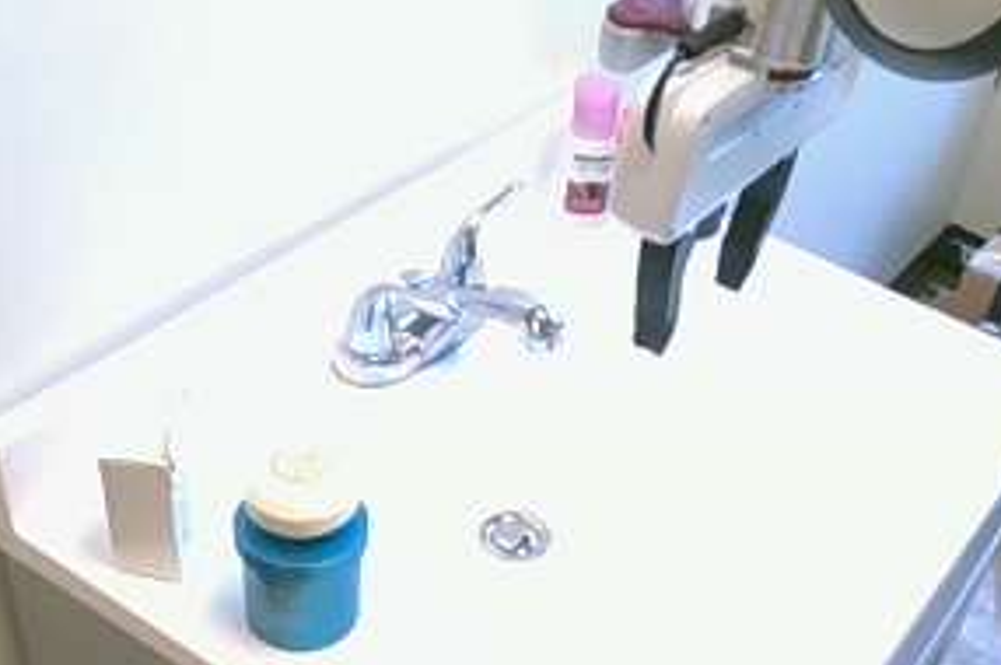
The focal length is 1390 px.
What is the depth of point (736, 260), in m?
0.818
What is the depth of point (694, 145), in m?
0.638
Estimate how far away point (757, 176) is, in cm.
78.0
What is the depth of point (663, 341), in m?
0.764
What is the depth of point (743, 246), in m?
0.810
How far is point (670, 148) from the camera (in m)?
0.635
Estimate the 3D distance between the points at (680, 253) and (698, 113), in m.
0.100
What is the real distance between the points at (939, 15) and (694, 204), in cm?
18.3
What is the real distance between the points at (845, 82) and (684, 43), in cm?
18.1
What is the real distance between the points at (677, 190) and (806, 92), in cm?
12.5
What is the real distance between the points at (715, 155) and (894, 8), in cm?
15.7
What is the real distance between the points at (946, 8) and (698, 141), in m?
0.153
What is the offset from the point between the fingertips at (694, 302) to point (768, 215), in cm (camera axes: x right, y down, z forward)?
4.2, -4.9, -0.5
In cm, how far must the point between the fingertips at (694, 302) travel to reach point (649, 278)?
7.0
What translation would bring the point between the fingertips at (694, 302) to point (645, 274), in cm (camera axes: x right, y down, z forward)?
-3.0, -0.6, -6.4
